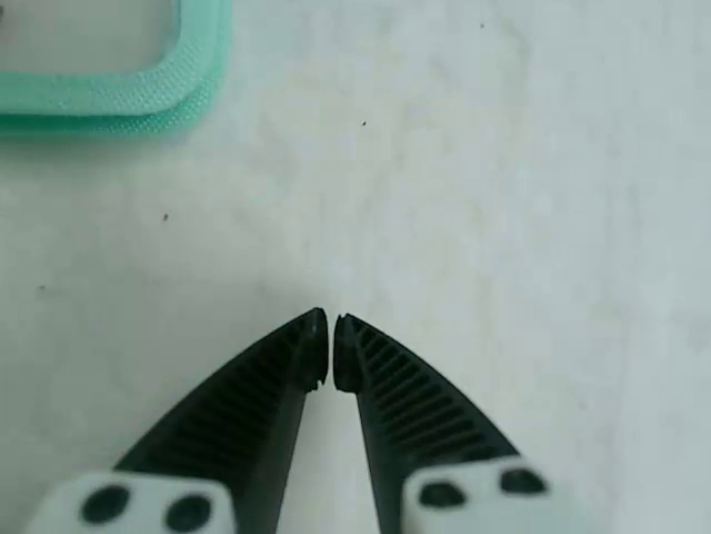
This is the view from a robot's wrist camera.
In this picture, how far from the camera is point (517, 27)? Answer: 17.4 cm
How far away does point (547, 358) sit from the point where this was shot? Answer: 16.7 cm
I want to know how far point (346, 468) is from the camera. Answer: 15.6 cm
